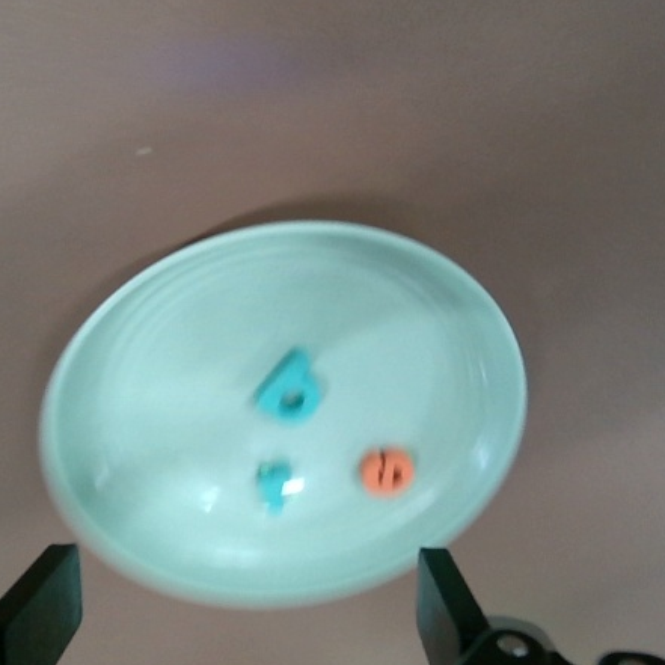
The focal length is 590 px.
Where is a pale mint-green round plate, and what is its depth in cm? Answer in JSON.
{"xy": [160, 436], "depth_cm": 25.6}
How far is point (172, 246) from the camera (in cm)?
21.6
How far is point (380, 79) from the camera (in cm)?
19.5
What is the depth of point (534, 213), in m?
0.227
